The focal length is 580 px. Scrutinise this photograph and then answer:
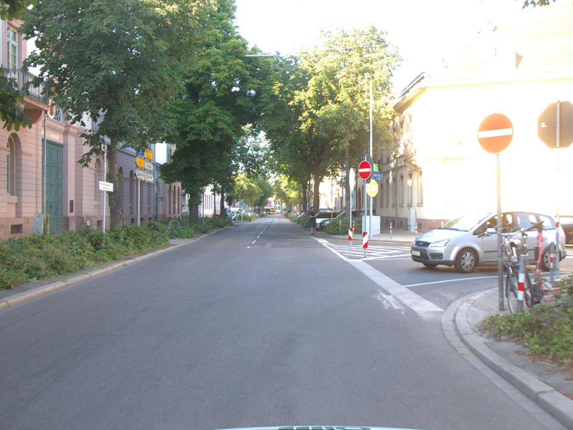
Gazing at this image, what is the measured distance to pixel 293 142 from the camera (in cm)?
4418

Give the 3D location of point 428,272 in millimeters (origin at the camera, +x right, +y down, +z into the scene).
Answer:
(3470, 1325, 14081)

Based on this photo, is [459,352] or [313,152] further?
[313,152]

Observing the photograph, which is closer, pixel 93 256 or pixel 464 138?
pixel 93 256

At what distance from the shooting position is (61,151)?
3092 cm

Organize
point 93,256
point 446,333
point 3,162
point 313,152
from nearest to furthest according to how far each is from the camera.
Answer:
1. point 446,333
2. point 93,256
3. point 3,162
4. point 313,152

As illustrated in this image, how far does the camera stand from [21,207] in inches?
966

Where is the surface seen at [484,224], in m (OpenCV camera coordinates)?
(5.02, 0.24, 14.64)

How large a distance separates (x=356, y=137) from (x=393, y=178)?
8442 mm

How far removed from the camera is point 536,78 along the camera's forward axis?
3157cm

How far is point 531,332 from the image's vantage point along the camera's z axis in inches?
249

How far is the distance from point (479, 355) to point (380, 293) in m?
4.41

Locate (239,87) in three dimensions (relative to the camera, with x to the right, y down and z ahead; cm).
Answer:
(-288, -745, 3536)

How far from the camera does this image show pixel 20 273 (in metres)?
12.0

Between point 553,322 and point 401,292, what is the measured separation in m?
4.60

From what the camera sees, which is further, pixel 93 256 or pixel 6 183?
pixel 6 183

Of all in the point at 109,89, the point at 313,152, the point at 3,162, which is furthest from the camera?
the point at 313,152

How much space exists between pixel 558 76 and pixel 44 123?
26.7 metres

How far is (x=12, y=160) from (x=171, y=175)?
45.1ft

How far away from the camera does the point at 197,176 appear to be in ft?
122

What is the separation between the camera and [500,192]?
32103mm

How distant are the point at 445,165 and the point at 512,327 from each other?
27729 mm

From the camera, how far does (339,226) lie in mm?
36175
